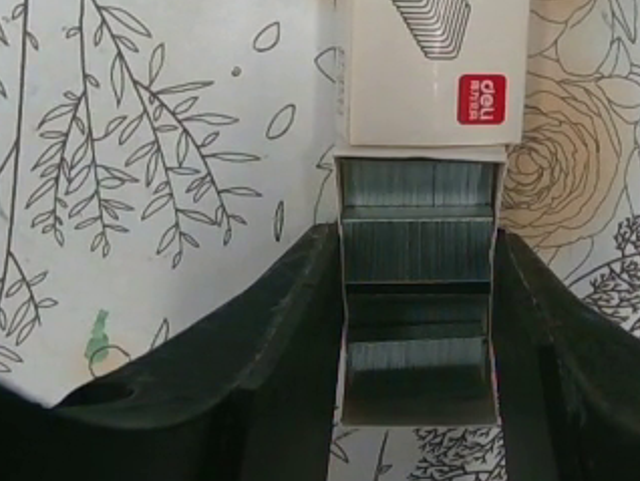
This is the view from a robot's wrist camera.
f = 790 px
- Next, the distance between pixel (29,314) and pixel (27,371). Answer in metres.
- 0.011 m.
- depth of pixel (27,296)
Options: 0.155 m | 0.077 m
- 0.155 m
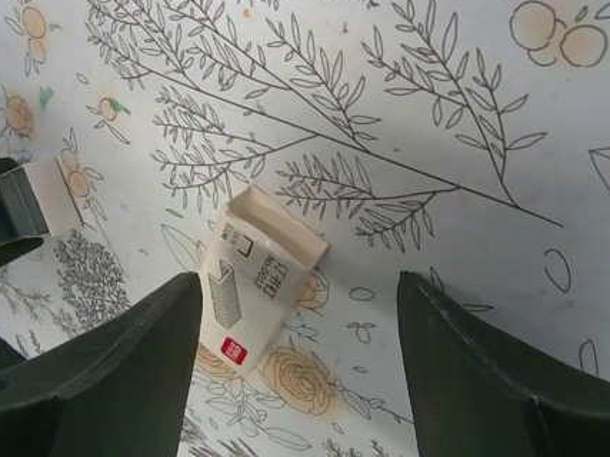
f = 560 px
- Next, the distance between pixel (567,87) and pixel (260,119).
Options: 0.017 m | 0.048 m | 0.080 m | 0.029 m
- 0.080 m
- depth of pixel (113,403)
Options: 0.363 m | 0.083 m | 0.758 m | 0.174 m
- 0.083 m
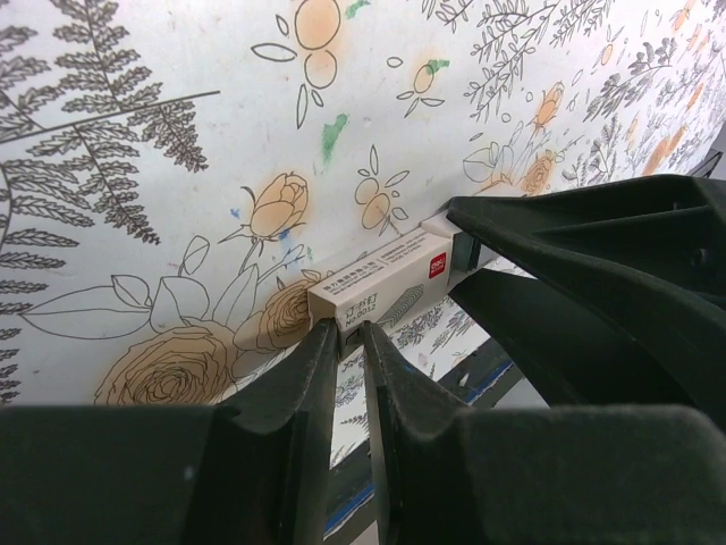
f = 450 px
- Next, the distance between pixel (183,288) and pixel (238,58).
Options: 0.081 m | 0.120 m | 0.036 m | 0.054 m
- 0.054 m
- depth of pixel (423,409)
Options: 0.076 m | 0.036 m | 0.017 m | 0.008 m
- 0.076 m
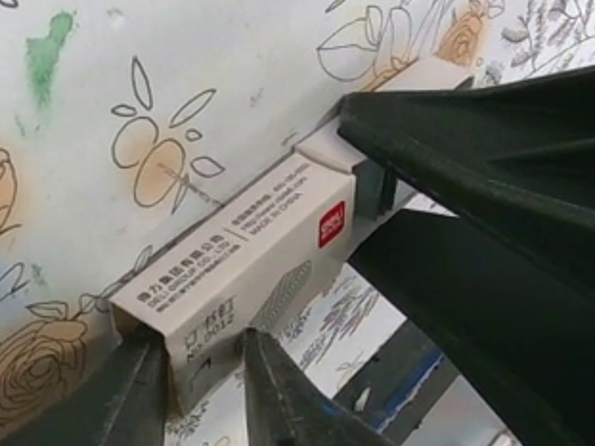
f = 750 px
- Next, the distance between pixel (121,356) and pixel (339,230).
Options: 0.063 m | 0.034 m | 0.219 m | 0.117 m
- 0.063 m
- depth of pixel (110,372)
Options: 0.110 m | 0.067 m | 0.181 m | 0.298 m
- 0.110 m
